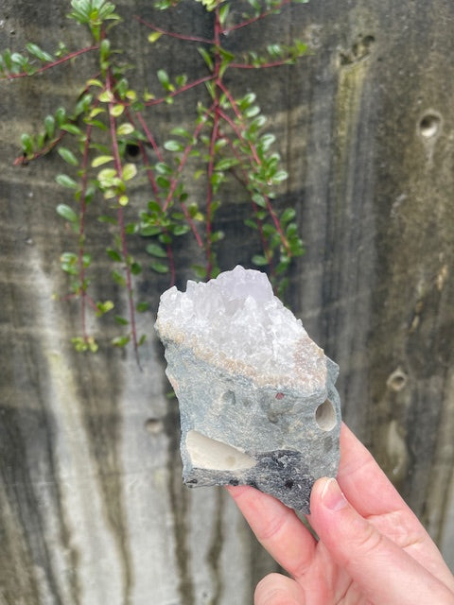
What's the range from the camera to the red plant stem at (120, 214)? Reply in plain English.
From the viewpoint of this photo, the red plant stem at (120, 214) is 86.8 cm away.
What's the range from the camera to the trailing plant branch at (171, 33)? Reply in plain English.
From the viewpoint of this photo, the trailing plant branch at (171, 33) is 83.8 cm away.
What's the range from the camera to the spot at pixel (429, 273)? Reply in plain English.
From the viewpoint of this photo, the spot at pixel (429, 273) is 97.0 cm away.
What's the range from the camera to the spot at pixel (29, 119)? Reply in plain English.
From the viewpoint of this photo, the spot at pixel (29, 119) is 85.0 cm away.
What's the range from the camera to the spot at pixel (331, 183)? Reply in plain English.
From the viewpoint of this photo, the spot at pixel (331, 183) is 91.1 cm away.
What's the range from the camera to the spot at pixel (431, 490)? Reply in plain English.
From the viewpoint of this photo, the spot at pixel (431, 490) is 107.8 cm away.
Estimate the true distance between the trailing plant branch at (171, 33) and the spot at pixel (29, 119). Reply in plain English.
The distance of the trailing plant branch at (171, 33) from the spot at pixel (29, 119) is about 15.1 cm.
